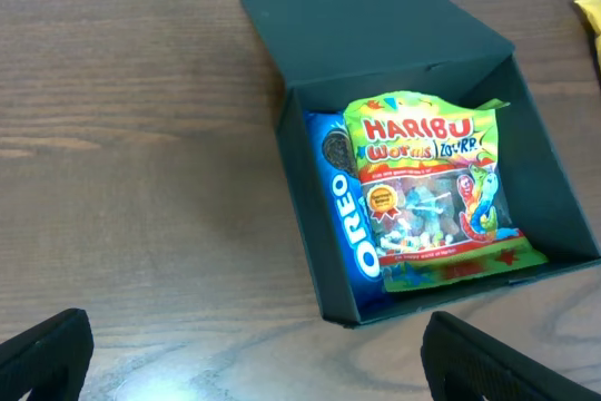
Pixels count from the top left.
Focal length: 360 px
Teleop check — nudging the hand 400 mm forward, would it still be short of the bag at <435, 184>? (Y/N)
N
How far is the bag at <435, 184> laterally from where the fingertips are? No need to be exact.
right by 160 mm
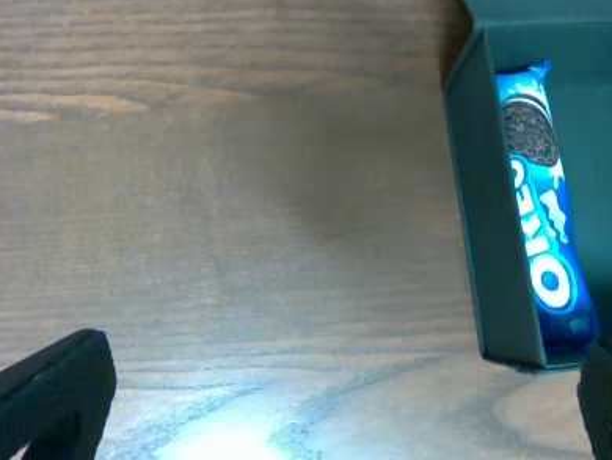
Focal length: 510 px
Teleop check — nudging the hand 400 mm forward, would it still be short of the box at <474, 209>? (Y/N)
N
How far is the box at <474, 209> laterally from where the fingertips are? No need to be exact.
right by 81 mm
